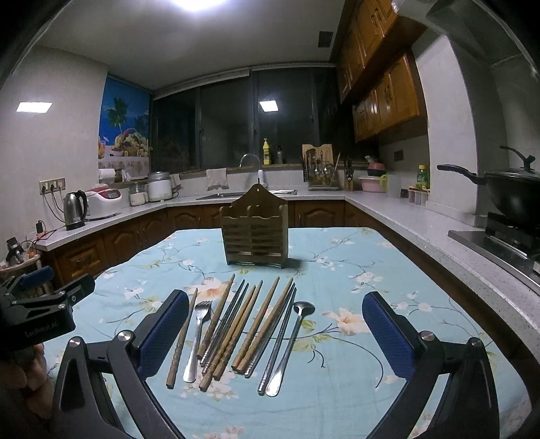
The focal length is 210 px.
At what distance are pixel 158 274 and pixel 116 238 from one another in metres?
0.941

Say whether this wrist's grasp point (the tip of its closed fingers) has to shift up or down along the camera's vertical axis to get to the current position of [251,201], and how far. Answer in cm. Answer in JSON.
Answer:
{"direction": "up", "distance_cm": 11.1}

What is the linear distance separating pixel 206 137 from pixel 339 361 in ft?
7.976

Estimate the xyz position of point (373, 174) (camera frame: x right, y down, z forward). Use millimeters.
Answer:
(865, -506, 1628)

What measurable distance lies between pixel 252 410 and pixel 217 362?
0.077m

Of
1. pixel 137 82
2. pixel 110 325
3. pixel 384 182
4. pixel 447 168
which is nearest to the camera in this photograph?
pixel 110 325

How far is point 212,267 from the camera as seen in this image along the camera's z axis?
47.1 centimetres

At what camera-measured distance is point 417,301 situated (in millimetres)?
279

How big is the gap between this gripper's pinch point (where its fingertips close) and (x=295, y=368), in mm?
137

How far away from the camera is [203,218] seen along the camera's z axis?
157.1cm

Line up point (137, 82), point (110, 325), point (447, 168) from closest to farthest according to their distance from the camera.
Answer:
point (110, 325) → point (447, 168) → point (137, 82)

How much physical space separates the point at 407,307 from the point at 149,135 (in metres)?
2.894

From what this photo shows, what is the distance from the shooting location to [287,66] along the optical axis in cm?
175.5

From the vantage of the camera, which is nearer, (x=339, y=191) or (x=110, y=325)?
(x=110, y=325)

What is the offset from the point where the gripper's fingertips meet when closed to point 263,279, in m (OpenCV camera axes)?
(-0.024, 0.059, 0.283)

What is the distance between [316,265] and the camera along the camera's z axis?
458mm

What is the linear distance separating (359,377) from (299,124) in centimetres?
220.5

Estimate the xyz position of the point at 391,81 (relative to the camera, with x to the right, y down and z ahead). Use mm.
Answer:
(689, -889, 838)

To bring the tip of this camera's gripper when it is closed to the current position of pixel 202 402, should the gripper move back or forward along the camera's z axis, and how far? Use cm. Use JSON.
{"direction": "forward", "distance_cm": 1.9}

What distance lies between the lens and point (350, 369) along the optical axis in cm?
18.4

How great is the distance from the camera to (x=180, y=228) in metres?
1.619

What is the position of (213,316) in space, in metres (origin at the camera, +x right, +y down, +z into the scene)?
(-0.094, 0.131, 0.293)

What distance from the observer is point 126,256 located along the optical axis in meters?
1.116

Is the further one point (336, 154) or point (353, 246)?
point (336, 154)

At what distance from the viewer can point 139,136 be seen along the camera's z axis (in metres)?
1.896

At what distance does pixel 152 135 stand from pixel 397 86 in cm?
263.7

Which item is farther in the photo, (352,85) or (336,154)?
(336,154)
